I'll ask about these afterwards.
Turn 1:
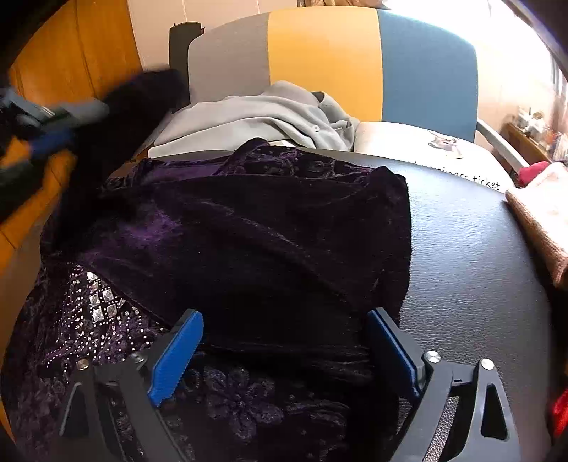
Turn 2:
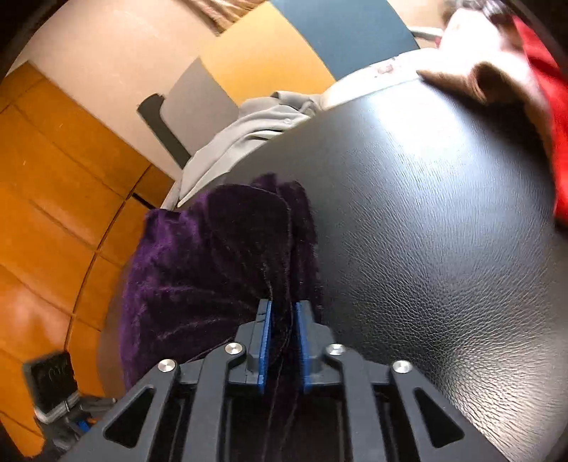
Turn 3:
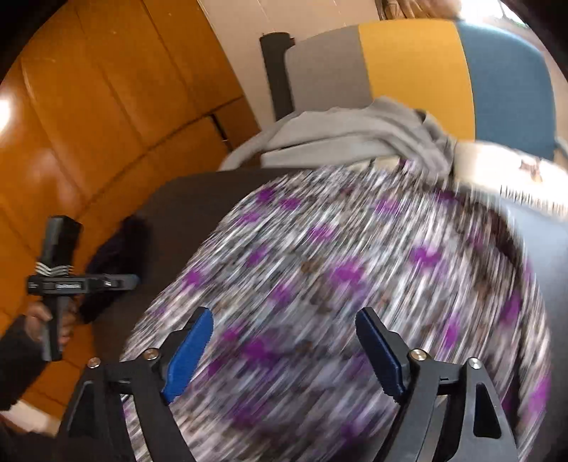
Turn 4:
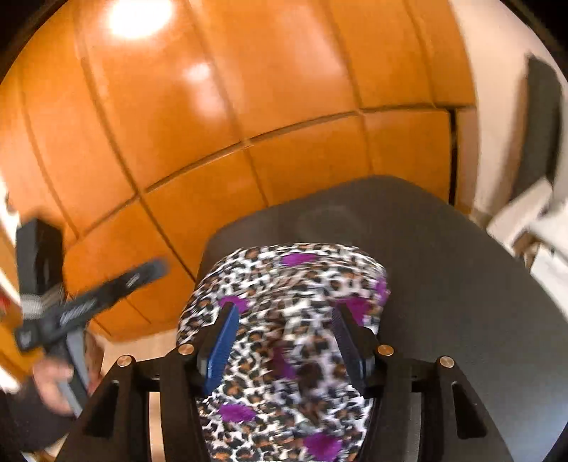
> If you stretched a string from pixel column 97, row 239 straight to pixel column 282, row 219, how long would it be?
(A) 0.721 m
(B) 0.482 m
(A) 0.721 m
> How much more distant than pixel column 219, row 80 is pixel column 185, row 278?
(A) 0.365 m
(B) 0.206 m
(A) 0.365 m
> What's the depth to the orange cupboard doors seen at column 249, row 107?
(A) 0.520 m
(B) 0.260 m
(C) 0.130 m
(A) 0.520 m
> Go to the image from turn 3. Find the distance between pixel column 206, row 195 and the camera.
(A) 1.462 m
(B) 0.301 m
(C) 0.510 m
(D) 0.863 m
(C) 0.510 m
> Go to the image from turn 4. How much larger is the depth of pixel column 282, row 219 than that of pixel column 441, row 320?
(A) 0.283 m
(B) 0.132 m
(A) 0.283 m
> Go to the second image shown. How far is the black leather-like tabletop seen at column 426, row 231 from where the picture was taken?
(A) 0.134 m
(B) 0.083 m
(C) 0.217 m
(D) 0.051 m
(A) 0.134 m
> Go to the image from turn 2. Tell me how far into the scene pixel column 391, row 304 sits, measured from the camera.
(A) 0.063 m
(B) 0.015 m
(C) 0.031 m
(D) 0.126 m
(D) 0.126 m
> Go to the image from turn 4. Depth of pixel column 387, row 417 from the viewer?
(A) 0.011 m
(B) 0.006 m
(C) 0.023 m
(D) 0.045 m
(D) 0.045 m
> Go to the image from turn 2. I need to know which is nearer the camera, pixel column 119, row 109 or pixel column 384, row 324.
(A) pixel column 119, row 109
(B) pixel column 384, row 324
(B) pixel column 384, row 324
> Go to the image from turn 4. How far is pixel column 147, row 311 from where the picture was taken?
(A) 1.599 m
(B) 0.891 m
(B) 0.891 m
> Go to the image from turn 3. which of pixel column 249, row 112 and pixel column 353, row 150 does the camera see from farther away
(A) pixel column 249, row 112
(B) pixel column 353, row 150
(A) pixel column 249, row 112
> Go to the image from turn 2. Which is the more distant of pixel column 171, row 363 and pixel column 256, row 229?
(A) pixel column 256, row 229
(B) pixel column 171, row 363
(A) pixel column 256, row 229
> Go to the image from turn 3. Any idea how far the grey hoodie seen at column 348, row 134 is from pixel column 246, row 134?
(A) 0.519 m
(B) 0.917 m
(B) 0.917 m
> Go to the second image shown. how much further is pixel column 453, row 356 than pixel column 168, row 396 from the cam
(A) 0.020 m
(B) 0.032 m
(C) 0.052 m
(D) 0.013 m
(B) 0.032 m
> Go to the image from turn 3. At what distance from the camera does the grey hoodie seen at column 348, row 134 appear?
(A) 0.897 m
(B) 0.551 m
(B) 0.551 m
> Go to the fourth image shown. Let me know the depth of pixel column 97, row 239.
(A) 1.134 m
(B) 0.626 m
(B) 0.626 m
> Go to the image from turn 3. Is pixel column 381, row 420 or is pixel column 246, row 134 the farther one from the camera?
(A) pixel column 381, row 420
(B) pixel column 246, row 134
(B) pixel column 246, row 134
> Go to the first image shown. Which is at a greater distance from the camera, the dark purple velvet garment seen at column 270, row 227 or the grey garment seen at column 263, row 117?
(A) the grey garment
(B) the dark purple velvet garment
(A) the grey garment
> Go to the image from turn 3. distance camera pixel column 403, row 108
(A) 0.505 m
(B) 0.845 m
(A) 0.505 m
